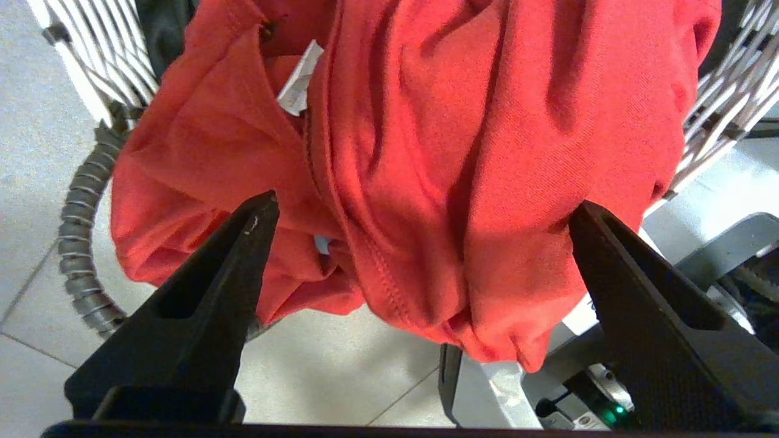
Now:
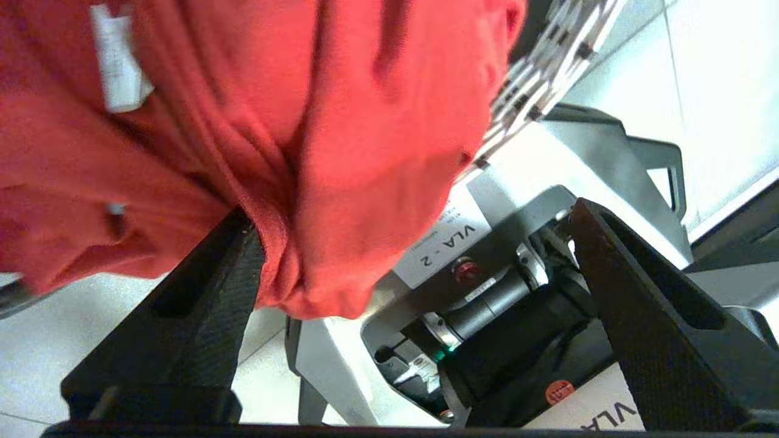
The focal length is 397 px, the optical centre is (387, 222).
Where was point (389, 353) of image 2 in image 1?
[550, 408]
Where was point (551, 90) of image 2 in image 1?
[755, 103]
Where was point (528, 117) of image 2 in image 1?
[724, 136]
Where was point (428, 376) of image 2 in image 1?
out of view
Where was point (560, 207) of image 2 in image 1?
[765, 242]
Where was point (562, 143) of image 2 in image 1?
[764, 163]
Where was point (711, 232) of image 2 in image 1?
out of view
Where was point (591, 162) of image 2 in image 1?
out of view
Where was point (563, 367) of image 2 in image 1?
out of view
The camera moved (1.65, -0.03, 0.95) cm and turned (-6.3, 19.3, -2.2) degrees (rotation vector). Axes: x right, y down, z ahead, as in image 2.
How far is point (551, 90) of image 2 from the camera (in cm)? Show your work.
Same point in image 1: (755, 103)
Lens distortion: small
With the camera's turn undone = (755, 103) rotated by (6.3, -19.3, 2.2) degrees = (571, 93)
Shift in x = 571 - 551 = 20 px
Pixels from centre = 571 - 387 = 184 px
Depth = (focal length × move right - pixels from centre × move ahead) / shift = (397 × 1.65 - 184 × 0.95) / 20 = (655.05 - 174.8) / 20 = 480.25 / 20 = 24.0 cm
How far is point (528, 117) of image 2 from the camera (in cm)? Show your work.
Same point in image 1: (724, 136)
Lens distortion: small
With the camera's turn undone = (724, 136) rotated by (6.3, -19.3, 2.2) degrees = (548, 118)
Shift in x = 548 - 528 = 20 px
Pixels from centre = 548 - 387 = 161 px
Depth = (focal length × move right - pixels from centre × move ahead) / shift = (397 × 1.65 - 161 × 0.95) / 20 = (655.05 - 152.95) / 20 = 502.1 / 20 = 25.1 cm
